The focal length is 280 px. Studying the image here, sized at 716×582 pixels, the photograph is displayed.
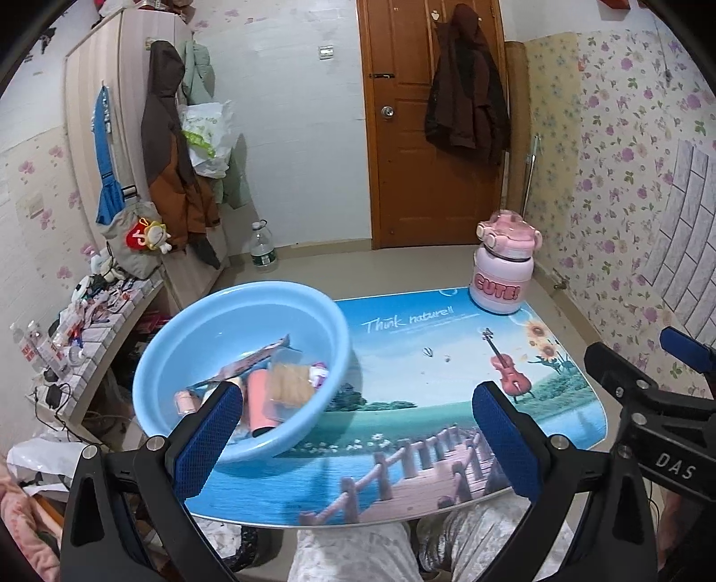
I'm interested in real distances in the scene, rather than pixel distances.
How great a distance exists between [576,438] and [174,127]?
4.564ft

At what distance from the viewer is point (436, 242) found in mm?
1782

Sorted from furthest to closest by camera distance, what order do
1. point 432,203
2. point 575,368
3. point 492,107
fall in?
point 432,203 > point 492,107 > point 575,368

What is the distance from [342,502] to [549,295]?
5.139ft

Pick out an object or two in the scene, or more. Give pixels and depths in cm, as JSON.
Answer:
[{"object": "blue basin", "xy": [233, 314], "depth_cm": 35.8}, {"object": "tabletop", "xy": [403, 358], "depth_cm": 36.3}, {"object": "pink bottle", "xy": [504, 269], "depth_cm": 37.3}, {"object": "door", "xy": [407, 164], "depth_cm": 146.6}]

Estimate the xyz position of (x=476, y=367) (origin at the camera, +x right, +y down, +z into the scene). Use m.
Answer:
(0.160, 0.086, 0.338)

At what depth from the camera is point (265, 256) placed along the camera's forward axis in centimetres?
159.9

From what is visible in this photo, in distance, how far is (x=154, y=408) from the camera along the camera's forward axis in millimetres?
212

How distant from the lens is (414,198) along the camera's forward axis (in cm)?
159.1

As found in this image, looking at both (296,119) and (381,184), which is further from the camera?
(381,184)

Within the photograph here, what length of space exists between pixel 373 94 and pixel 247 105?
0.719 meters

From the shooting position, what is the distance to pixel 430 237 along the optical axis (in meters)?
1.759

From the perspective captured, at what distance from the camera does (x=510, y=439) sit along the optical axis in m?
0.072

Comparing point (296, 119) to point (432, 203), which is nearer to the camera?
point (296, 119)

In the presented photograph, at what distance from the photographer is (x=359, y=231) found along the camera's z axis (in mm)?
1742

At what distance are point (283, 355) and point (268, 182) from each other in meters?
1.479

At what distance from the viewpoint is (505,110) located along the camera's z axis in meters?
1.114

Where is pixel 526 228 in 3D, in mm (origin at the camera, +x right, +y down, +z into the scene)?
(260, -116, 357)
